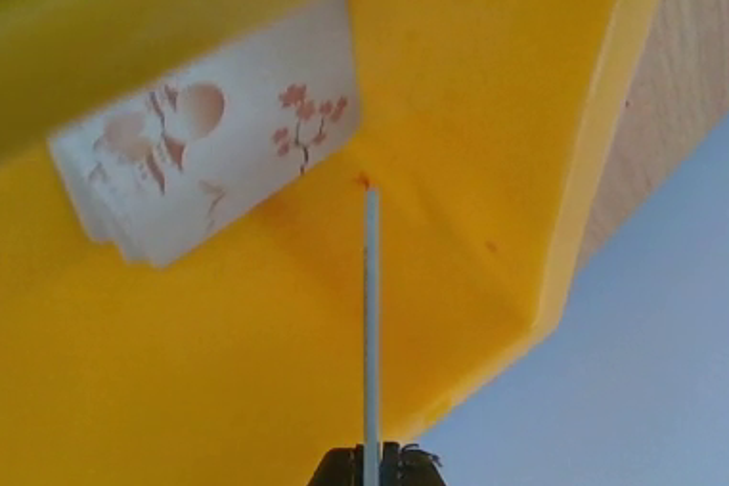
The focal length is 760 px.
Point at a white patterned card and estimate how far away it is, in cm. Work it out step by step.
Location: (207, 146)
Edge pixels: (79, 215), (354, 72)
Apparent size = √((354 − 79)² + (215 − 72)²) = 310 px
Real size ≈ 6.0 cm
Distance from the camera = focal length × real size ÷ apparent size = 760 × 6.0 ÷ 310 = 14.7 cm
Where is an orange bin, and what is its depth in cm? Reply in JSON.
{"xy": [146, 395], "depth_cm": 14.7}
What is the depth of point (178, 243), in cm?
15.5
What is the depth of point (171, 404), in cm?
14.6
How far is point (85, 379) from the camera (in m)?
0.15
